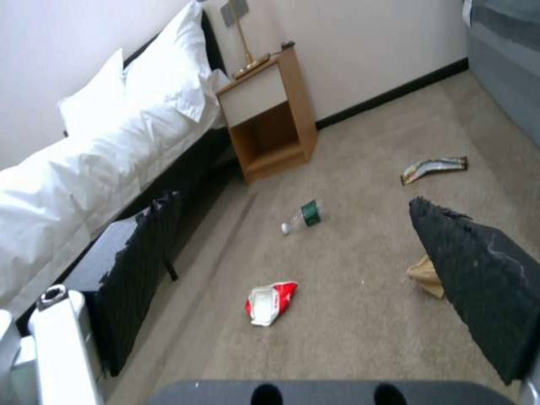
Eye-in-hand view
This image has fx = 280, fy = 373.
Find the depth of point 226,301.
Roughly 0.94 m
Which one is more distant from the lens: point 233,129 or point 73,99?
Point 73,99
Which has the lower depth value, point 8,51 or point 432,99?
Point 432,99
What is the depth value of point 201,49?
Roughly 1.70 m
